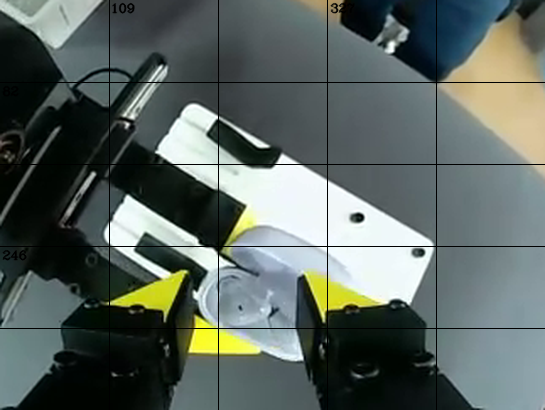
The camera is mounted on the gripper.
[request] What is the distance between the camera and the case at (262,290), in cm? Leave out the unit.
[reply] 12.9
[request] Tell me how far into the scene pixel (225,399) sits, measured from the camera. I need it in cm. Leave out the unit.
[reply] 31.2
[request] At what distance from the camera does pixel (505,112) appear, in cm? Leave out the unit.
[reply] 135.5
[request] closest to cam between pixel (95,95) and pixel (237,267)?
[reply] pixel (237,267)
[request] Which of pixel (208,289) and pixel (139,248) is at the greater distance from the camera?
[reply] pixel (139,248)
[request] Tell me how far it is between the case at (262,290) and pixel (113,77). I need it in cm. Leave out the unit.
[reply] 30.9
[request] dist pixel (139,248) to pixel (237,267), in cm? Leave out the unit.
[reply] 19.4
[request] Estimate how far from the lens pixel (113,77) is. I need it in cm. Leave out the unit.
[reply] 33.3
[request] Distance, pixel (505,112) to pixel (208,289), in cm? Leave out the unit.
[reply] 170.3
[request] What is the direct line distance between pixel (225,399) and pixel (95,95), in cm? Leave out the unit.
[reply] 33.4
